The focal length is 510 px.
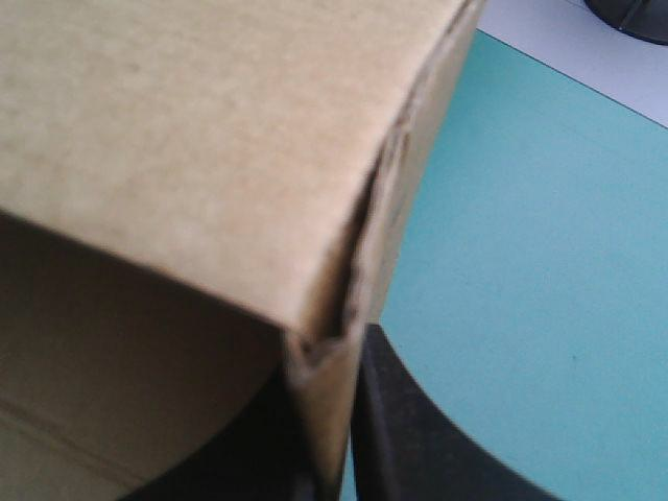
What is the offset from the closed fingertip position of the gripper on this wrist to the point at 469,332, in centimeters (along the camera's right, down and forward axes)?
(7.3, 2.6, 15.9)

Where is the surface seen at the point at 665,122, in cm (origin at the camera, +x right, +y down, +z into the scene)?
(25.2, -7.9, 39.5)

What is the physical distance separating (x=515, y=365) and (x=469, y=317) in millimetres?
33

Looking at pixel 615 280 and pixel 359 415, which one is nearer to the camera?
pixel 359 415

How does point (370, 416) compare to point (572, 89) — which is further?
point (572, 89)

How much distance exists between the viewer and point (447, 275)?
299 millimetres

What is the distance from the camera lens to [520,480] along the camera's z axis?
64mm

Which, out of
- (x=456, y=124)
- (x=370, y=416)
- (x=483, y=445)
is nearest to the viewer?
(x=370, y=416)

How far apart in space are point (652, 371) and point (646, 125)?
199mm

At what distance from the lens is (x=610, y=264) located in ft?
1.038

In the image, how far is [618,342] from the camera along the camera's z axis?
0.288m

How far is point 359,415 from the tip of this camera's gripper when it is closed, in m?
0.028

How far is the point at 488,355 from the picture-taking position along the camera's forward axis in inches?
10.83

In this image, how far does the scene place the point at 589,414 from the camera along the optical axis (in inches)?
10.37

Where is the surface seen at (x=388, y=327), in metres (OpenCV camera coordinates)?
(0.030, 0.054, 0.277)

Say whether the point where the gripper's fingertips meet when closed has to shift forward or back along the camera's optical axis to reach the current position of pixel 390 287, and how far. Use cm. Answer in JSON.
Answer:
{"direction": "forward", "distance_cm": 16.8}

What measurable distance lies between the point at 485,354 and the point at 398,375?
0.649ft

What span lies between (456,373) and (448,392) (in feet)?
0.039

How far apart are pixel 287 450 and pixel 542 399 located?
232 millimetres

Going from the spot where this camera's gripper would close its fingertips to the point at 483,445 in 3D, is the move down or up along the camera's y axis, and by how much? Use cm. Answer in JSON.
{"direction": "down", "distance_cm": 7.3}

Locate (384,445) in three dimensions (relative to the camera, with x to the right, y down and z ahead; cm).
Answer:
(0.7, 3.0, 7.2)

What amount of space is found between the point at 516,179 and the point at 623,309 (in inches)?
4.03

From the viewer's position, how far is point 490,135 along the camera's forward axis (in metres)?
0.366

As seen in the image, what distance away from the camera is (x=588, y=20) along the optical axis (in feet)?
1.503

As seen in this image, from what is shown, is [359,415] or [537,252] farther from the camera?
[537,252]

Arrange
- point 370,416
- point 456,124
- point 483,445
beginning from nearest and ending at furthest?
point 370,416, point 483,445, point 456,124

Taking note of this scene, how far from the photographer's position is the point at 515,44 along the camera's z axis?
0.428 meters
